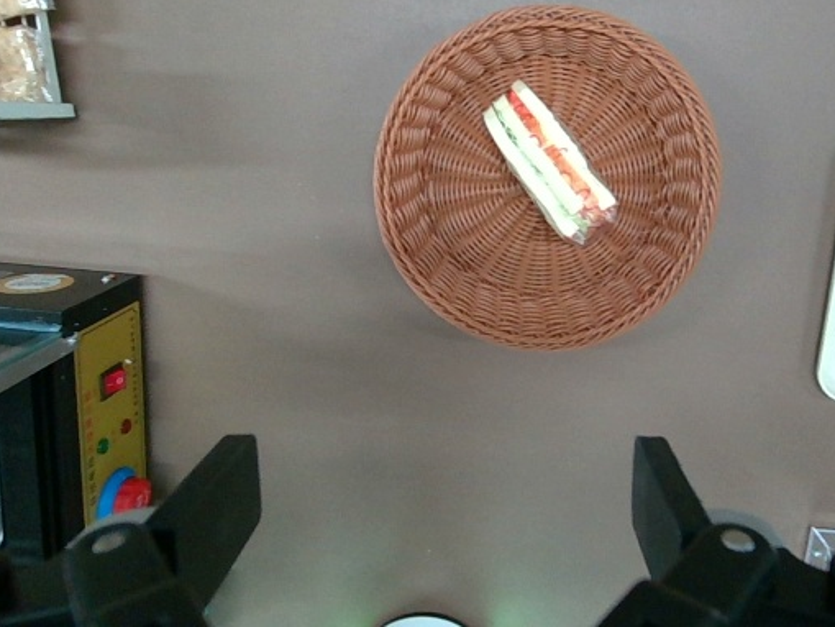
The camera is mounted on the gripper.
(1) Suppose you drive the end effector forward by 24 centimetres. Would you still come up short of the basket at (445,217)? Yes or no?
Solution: Yes.
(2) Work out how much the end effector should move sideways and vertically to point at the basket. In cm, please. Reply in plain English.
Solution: Needs 3.4 centimetres left and 0.3 centimetres up to point at the basket.
